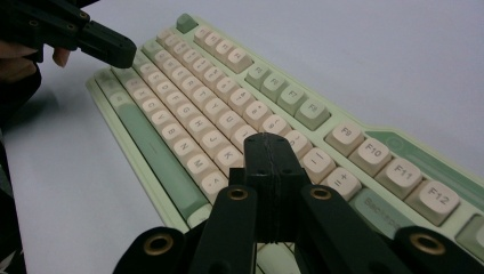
A gripper closing on the green spacebar near (x=185, y=194) needs an opening of about 1.6 centimetres.
For the keyboard near (x=200, y=95) versus the green spacebar near (x=185, y=194), the deeper object is the keyboard.
The 3D distance between the green spacebar near (x=185, y=194) and the keyboard near (x=200, y=95) comes to 8.5 centimetres.
